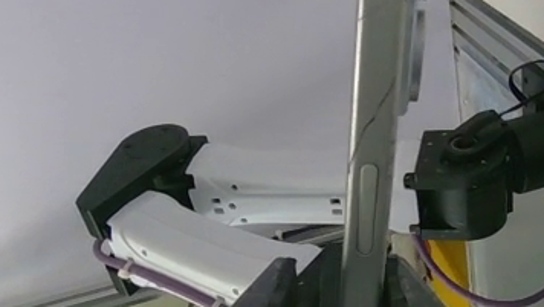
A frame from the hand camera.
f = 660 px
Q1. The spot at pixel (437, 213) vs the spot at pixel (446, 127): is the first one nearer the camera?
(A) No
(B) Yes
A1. (B)

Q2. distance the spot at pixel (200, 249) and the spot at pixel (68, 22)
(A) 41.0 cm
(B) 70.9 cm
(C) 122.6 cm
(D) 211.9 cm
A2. (A)

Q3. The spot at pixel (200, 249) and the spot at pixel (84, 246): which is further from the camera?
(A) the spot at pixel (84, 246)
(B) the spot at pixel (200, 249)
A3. (A)

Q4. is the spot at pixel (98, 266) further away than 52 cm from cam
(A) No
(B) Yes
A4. (B)

